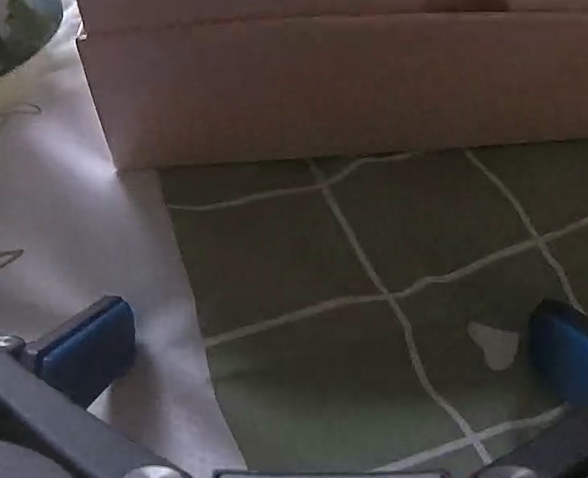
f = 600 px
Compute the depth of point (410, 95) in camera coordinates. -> 16.9 centimeters
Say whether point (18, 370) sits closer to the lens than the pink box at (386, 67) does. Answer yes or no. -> Yes
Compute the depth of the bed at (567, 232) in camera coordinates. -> 16.2 centimeters
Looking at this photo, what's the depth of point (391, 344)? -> 14.5 centimeters
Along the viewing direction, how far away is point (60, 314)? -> 15.2 centimeters
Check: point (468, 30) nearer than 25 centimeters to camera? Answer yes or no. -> Yes
